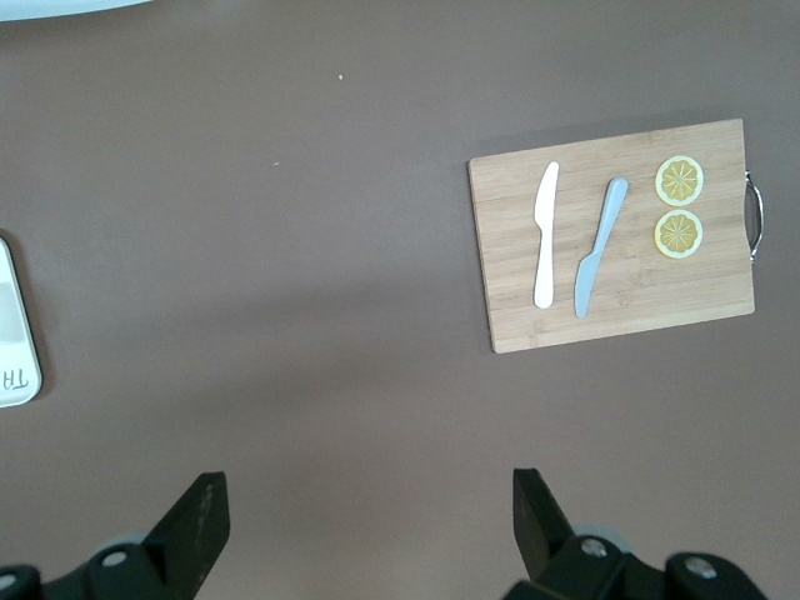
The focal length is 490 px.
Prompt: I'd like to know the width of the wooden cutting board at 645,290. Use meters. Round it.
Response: From the image, the width of the wooden cutting board at 645,290 is estimated at 0.33 meters.

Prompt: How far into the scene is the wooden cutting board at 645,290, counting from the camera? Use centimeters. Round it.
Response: Measured from the camera, the wooden cutting board at 645,290 is 59 centimeters away.

